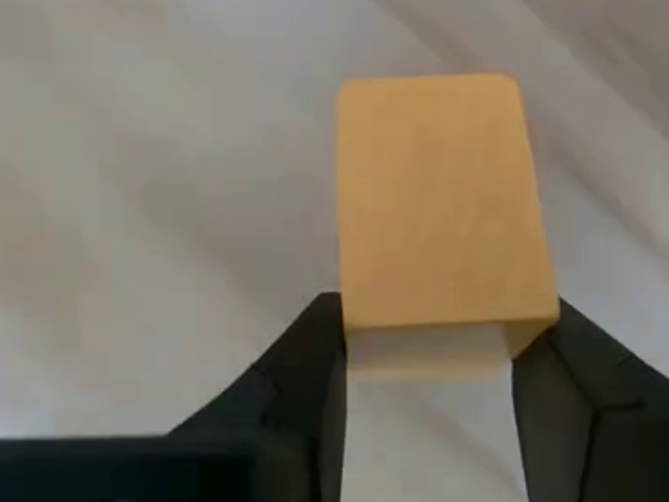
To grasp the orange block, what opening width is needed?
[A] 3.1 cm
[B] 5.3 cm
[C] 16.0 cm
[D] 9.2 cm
A
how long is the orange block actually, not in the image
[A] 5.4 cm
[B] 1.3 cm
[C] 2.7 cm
A
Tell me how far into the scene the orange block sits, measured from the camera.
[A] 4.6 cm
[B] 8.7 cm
B
